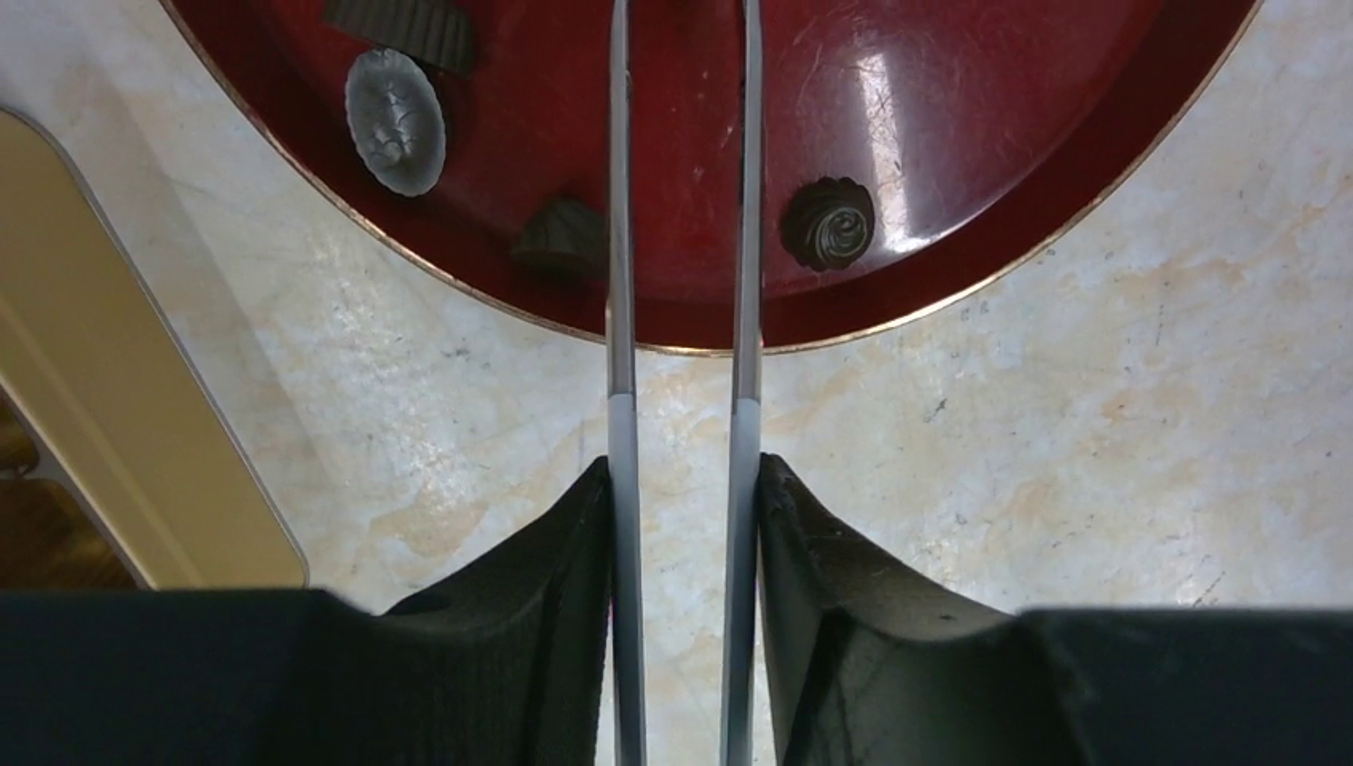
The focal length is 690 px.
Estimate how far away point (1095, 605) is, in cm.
29.4
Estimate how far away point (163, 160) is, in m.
0.196
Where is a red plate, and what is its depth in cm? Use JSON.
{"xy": [983, 104], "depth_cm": 21.1}
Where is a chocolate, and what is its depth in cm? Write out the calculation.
Location: (828, 211)
Endpoints: (781, 224), (875, 224)
Span in pixels = 875 - 781 = 94 px
Actual span ≈ 2.8 cm
Distance = focal length * actual span / span in pixels = 690 * 2.8 / 94 = 20.6 cm
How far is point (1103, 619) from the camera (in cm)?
3.3
